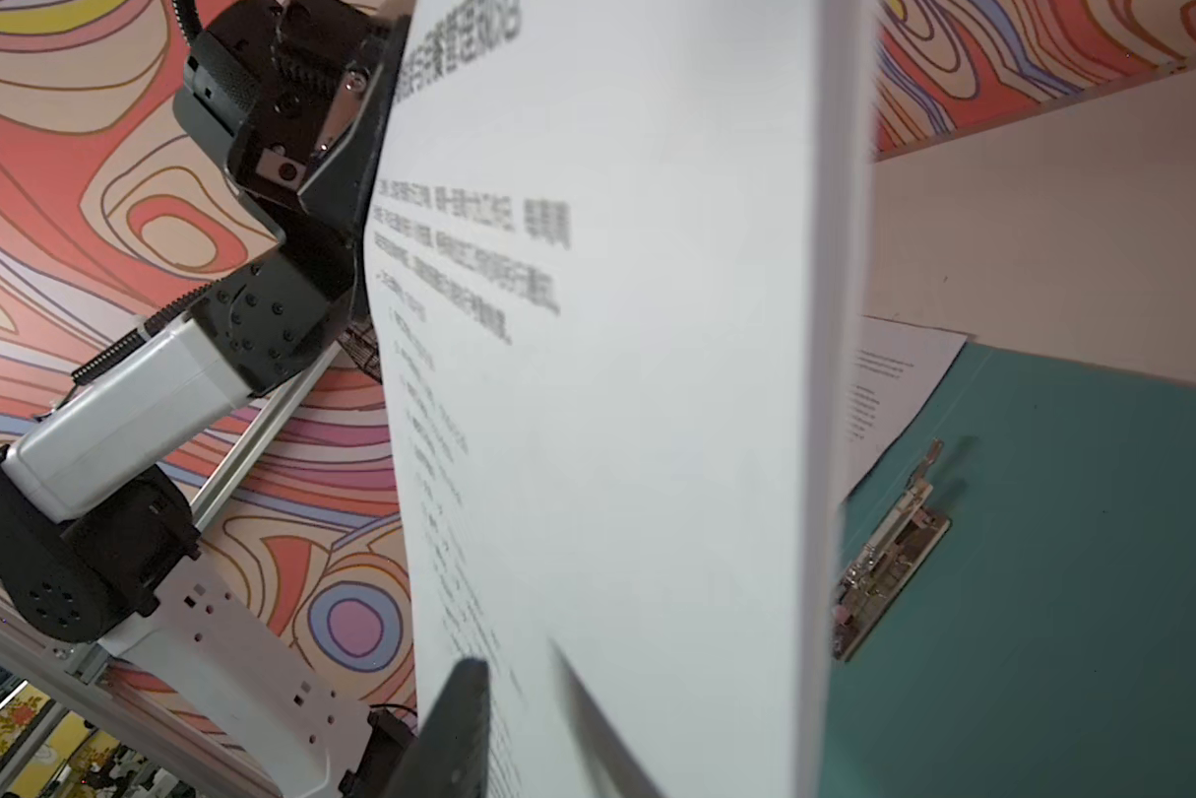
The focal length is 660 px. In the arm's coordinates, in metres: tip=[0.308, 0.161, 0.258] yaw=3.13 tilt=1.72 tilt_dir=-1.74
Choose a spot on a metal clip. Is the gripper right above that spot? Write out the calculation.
Metal clip: pixel (887, 563)
Where the gripper would land: (564, 692)
Gap right in the picture ≈ 0.011 m
Gap up in the picture ≈ 0.260 m
Picture right, in the arm's axes = (cos(yaw), sin(yaw)) = (cos(3.13), sin(3.13)) = (-1.000, 0.012)
Picture up, in the arm's axes = (-sin(yaw), cos(yaw)) = (-0.012, -1.000)
Move = gap right × picture right + gap up × picture up = 0.011 × (-1.000, 0.012) + 0.260 × (-0.012, -1.000) = (-0.014, -0.260) m
Target = tip + move = (0.308, 0.161) + (-0.014, -0.260) = (0.294, -0.099) m
Length of the move = √((-0.014)² + (-0.260)²) = 0.260 m
Lined up (within 0.02 m)? 0.260 ≥ 0.02, so no
